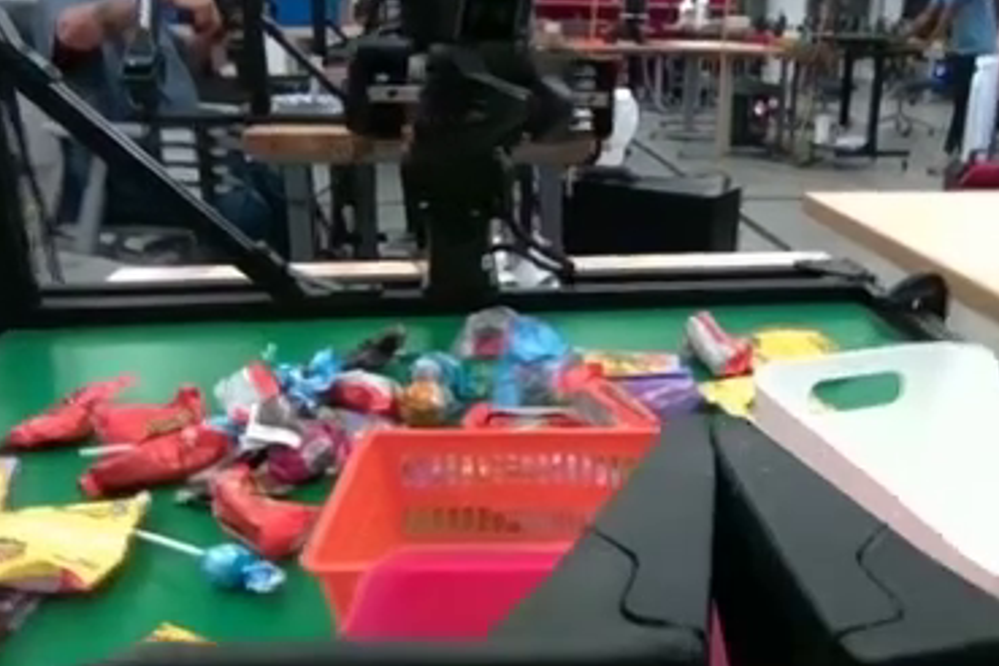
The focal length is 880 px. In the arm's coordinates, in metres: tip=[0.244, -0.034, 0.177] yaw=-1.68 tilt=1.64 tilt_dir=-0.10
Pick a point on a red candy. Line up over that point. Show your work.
Red candy: pixel (169, 458)
Where the gripper would land: below the image
Offset right in the image ≈ -0.247 m
Offset up in the image ≈ 0.328 m
Image right, in the arm's axes = (cos(yaw), sin(yaw)) = (cos(-1.68), sin(-1.68)) = (-0.109, -0.994)
Image up, in the arm's axes = (-sin(yaw), cos(yaw)) = (0.994, -0.109)
Move = offset right · image right + offset up · image up = -0.247 · (-0.109, -0.994) + 0.328 · (0.994, -0.109) = (0.353, 0.210) m
New position = tip + move = (0.244, -0.034) + (0.353, 0.210) = (0.597, 0.176) m
Distance to move = √(0.353² + 0.210²) = 0.411 m
Lined up before moving (within 0.02 m)? 0.411 ≥ 0.02, so no
